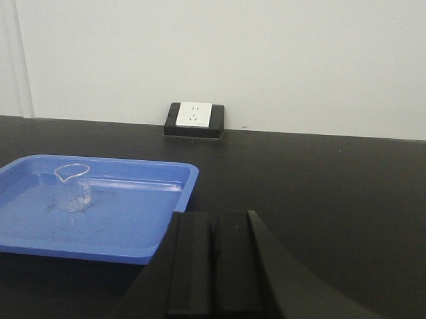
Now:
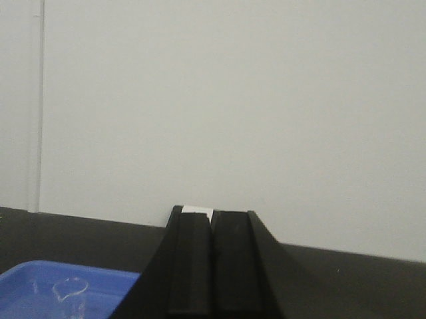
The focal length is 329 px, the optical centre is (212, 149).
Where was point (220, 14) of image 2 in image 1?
out of view
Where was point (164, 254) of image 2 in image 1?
on the gripper
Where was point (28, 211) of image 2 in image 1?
[24, 117]
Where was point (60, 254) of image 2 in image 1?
[61, 151]
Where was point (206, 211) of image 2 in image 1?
[204, 106]
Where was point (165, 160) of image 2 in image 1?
[157, 54]
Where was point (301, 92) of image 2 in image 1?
out of view
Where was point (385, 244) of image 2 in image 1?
[387, 125]
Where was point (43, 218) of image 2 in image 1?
[40, 123]
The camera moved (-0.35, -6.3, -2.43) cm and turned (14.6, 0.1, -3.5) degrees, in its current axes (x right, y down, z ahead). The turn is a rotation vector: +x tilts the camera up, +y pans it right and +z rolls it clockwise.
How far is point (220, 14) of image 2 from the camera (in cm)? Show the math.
In image 1: out of view, so can't triangulate
Depth ≈ 88.2 cm
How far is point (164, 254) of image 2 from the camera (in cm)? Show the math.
In image 1: it moves with the camera, so can't triangulate
Depth ≈ 8.9 cm
